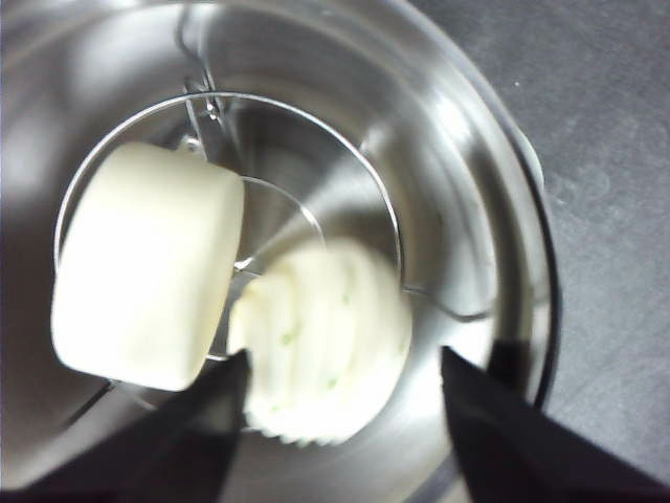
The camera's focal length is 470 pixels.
Q: Would you be wrong to say the smooth oblong bun at (140, 278) is in neither the centre nor the left of the picture?
A: Yes
Q: After turning this image a quarter turn clockwise, is the ridged bun at (326, 341) above or below the smooth oblong bun at (140, 278)?
A: Below
